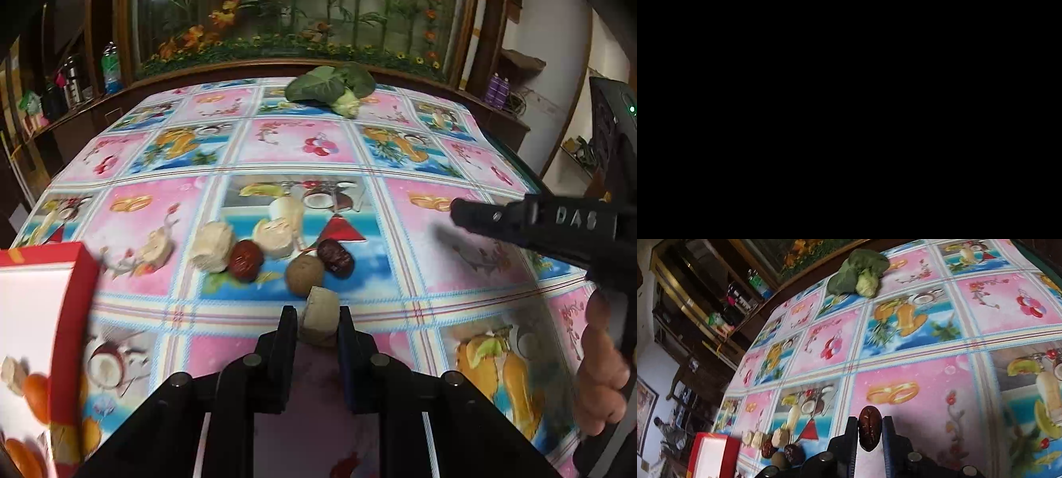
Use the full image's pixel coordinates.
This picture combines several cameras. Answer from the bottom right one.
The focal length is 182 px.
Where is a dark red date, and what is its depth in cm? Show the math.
Location: (869, 432)
Opposite edges: (869, 405), (869, 452)
Size in pixels = 452 - 405 = 47 px
Actual size ~ 3.2 cm
Depth = focal length * actual size / size in pixels = 182 * 3.2 / 47 = 12.4 cm
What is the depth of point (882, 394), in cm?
17.7
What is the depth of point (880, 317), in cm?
25.2
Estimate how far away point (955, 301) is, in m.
0.202
